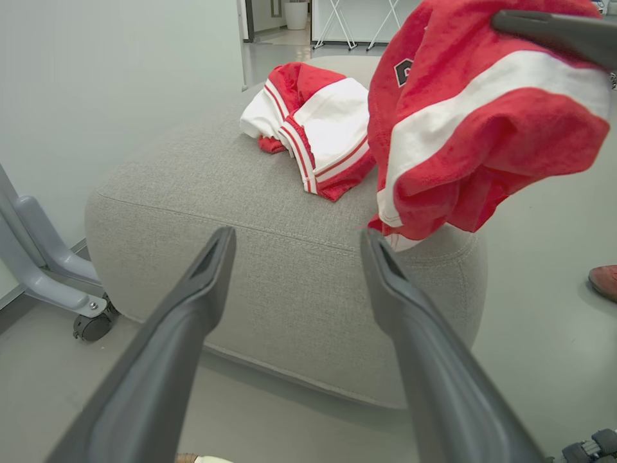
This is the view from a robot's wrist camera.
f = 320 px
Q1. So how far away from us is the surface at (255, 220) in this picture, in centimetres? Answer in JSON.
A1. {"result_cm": 35.5}

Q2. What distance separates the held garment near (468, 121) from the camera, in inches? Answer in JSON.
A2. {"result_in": 6.2}

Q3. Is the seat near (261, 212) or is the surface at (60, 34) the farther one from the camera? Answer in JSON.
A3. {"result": "surface at (60, 34)"}

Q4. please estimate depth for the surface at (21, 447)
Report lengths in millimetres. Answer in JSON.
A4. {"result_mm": 434}

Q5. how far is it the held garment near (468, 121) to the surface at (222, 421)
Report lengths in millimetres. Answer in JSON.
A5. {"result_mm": 528}

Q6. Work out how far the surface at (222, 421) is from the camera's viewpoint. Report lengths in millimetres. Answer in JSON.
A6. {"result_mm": 487}

